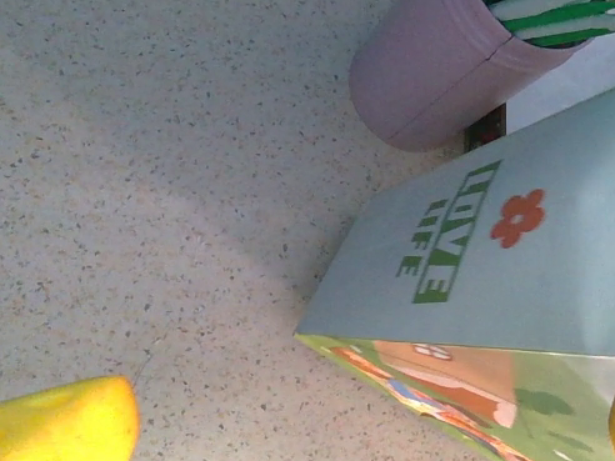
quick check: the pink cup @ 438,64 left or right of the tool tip Relative to my fingers, the pink cup @ 438,64 is on my right.
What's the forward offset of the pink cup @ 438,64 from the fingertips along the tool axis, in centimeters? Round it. Along where the gripper points, the separation between its tips and the pink cup @ 438,64 is 23 cm.
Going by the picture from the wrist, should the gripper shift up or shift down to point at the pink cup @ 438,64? In the wrist camera frame, the gripper points at the pink cup @ 438,64 by going up.
